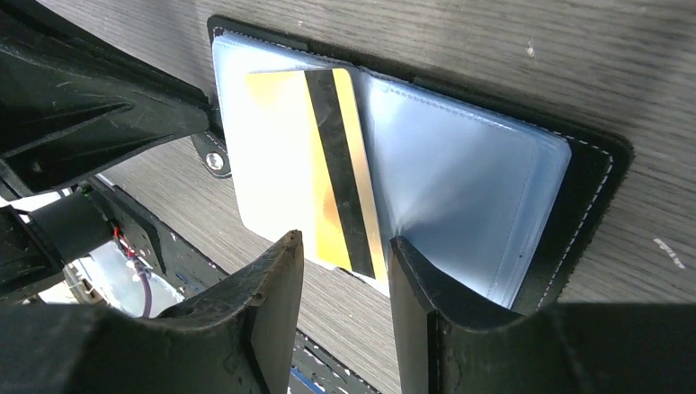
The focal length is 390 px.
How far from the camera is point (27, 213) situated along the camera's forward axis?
38.2 cm

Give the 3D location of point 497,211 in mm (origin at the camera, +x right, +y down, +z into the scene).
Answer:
(44, 4, 113)

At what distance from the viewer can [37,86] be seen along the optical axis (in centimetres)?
14.5

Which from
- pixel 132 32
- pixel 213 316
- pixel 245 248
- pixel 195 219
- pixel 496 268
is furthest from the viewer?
pixel 195 219

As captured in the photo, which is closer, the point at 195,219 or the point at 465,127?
the point at 465,127

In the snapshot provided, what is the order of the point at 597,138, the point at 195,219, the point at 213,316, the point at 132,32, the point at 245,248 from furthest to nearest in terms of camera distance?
the point at 195,219
the point at 245,248
the point at 132,32
the point at 597,138
the point at 213,316

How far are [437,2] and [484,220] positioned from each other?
63 millimetres

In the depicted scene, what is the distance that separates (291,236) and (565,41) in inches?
3.89

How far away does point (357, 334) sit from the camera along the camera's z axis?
8.67 inches

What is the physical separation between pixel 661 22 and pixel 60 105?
0.192 m

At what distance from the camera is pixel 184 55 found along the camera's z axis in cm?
19.2

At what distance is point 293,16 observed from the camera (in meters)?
0.136

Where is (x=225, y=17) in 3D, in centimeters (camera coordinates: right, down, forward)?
(-5.0, -7.3, 15.9)

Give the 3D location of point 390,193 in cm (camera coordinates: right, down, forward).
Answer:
(1.5, -0.1, 13.7)

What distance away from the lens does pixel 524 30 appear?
0.303ft

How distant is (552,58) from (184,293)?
398 millimetres

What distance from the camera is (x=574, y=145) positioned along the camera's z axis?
9.6 cm

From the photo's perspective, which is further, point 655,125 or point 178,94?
point 178,94

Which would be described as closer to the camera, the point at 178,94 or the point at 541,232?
the point at 541,232

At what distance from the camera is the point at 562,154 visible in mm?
95

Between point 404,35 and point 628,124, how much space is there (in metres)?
0.062

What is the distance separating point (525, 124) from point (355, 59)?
0.058 meters

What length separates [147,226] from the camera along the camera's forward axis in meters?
0.367
